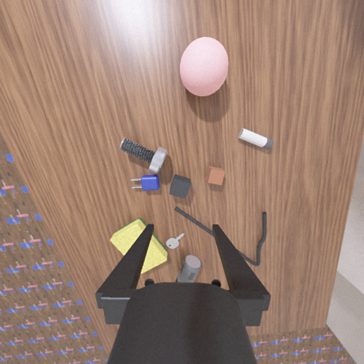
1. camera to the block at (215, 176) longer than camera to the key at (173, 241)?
no
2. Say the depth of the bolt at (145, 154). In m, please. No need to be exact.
Estimated at 0.22 metres.
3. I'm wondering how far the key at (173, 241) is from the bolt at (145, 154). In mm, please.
170 millimetres
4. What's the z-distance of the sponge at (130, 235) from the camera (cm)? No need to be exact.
26 centimetres from the camera.
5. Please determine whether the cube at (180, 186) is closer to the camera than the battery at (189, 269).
yes
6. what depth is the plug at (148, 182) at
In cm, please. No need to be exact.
Approximately 24 centimetres.
